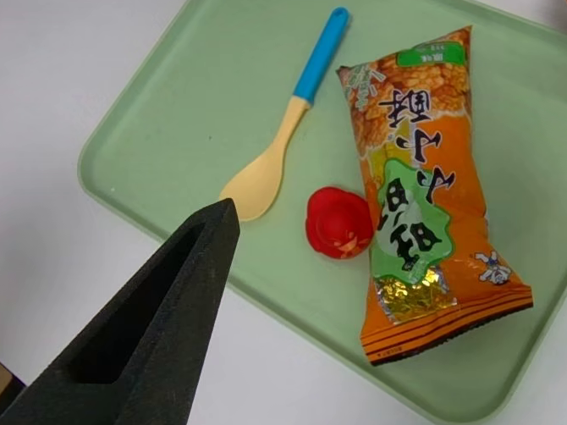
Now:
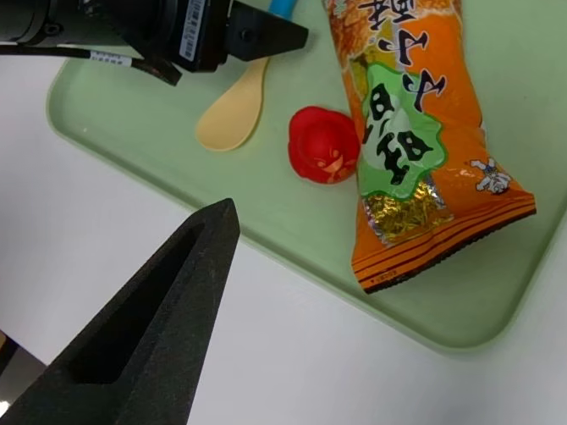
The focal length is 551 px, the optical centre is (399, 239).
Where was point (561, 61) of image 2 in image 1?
[559, 160]
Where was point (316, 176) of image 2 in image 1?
[330, 252]
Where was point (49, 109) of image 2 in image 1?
[80, 166]
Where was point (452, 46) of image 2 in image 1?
[462, 145]
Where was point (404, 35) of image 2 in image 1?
[419, 134]
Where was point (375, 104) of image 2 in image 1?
[391, 196]
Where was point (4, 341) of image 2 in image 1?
[10, 380]
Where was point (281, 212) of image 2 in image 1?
[294, 282]
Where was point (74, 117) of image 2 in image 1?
[102, 175]
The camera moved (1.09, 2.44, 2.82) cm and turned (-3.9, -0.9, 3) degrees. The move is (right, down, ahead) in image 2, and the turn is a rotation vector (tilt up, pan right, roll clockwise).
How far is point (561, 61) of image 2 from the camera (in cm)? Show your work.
Match in image 1: (559, 160)
Lens distortion: small
With the camera's turn undone = (559, 160) rotated by (3.9, 0.9, -3) degrees = (565, 112)
Parallax in y = 112 − 61 = 51 px
Pixels from centre = 112 − 239 = -127 px
Depth = (focal length × move down − pixels from centre × move ahead) ÷ parallax = (551 × 2.44 − (-127) × 2.82) ÷ 51 = (1344.44 − (-358.14)) ÷ 51 = 1702.58 ÷ 51 = 33.4 cm
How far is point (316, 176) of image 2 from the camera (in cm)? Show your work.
Match in image 1: (330, 252)
Lens distortion: small
With the camera's turn undone = (330, 252) rotated by (3.9, 0.9, -3) degrees = (339, 218)
Parallax in y = 218 − 176 = 42 px
Pixels from centre = 218 − 239 = -21 px
Depth = (focal length × move down − pixels from centre × move ahead) ÷ parallax = (551 × 2.44 − (-21) × 2.82) ÷ 42 = (1344.44 − (-59.22)) ÷ 42 = 1403.66 ÷ 42 = 33.4 cm
